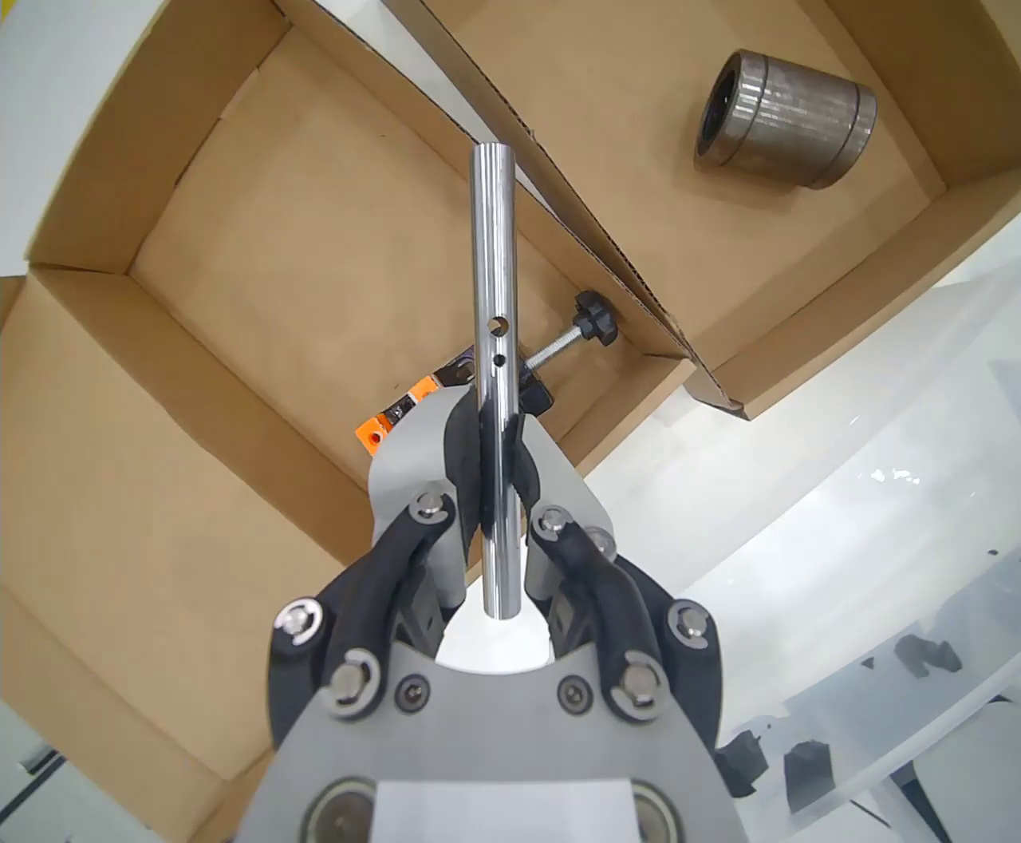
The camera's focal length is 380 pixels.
Question: To get the dark metal cylinder located at (792,124) out of the picture by the longest sideways route, do I slide it left or right?
Answer: Left

Question: Cropping in from just one edge, from which edge, bottom or top, would the dark metal cylinder located at (792,124) survive longer than the slim metal rod located at (494,253)?
Answer: Bottom

Question: Swinging the camera left or right: which one points it more at the dark metal cylinder located at (792,124)?
Answer: Right

